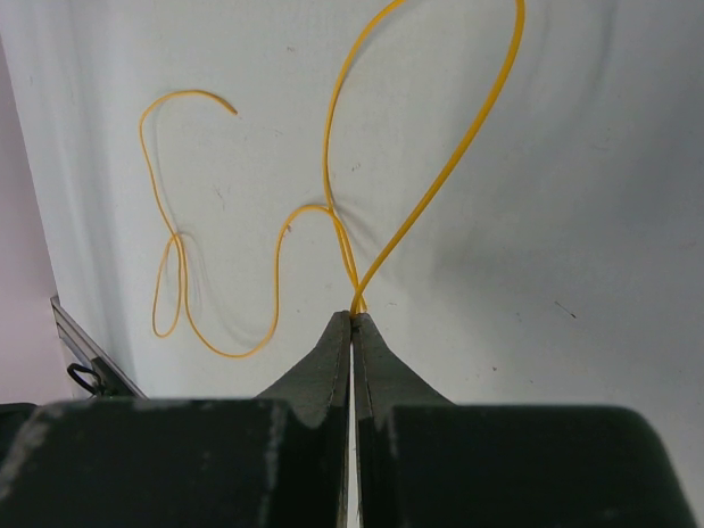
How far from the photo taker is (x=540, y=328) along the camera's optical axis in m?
0.153

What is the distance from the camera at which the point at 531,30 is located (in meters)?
0.133

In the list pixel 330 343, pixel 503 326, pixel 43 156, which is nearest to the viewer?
pixel 330 343

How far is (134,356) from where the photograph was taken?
481 mm

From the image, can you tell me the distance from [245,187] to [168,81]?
0.103 meters

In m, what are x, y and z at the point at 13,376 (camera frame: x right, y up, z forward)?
(-0.561, -0.186, 0.721)

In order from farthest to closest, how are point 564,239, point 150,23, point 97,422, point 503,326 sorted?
point 150,23
point 503,326
point 564,239
point 97,422

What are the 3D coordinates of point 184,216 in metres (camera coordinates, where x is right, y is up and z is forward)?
(-0.122, 0.035, 0.319)

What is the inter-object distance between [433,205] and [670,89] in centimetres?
8.1

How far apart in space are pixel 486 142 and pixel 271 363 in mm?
195

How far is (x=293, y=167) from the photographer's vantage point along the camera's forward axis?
0.223 m

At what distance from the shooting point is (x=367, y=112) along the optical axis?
18.3 centimetres

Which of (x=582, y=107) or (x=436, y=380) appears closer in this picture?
(x=582, y=107)

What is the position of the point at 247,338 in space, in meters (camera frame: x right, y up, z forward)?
(-0.071, -0.050, 0.297)

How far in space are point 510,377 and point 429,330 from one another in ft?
0.123

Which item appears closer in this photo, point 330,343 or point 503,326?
point 330,343

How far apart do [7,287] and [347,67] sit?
0.739 m

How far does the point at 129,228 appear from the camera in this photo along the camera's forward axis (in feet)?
1.325

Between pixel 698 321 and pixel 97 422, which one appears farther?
pixel 698 321

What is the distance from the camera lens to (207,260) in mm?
310

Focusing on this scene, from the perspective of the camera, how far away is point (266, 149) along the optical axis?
0.771 feet

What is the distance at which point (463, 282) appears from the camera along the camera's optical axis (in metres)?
0.170

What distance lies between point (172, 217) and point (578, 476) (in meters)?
0.345
